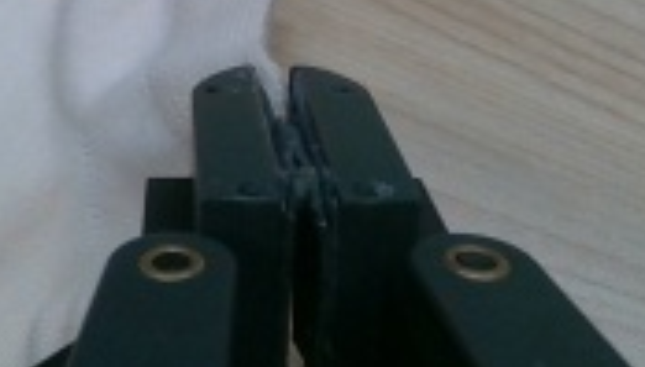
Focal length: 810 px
The point at (27, 209) lies at roughly 12 centimetres from the camera.
The point at (242, 179) lies at roughly 8 centimetres from the camera.
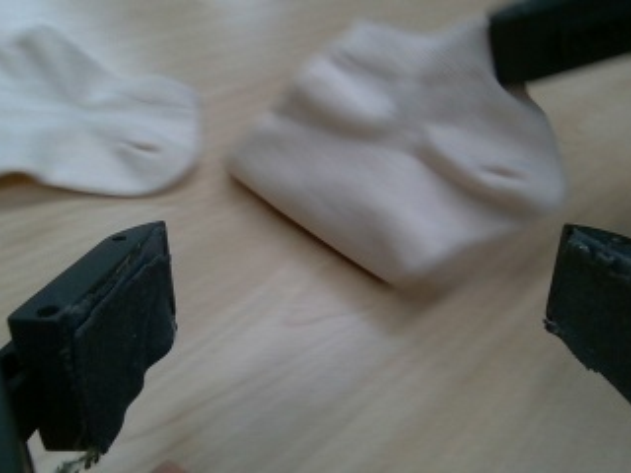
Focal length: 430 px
The point at (533, 103) lies at roughly 14 centimetres from the camera.
The point at (365, 235) lies at roughly 15 centimetres from the camera.
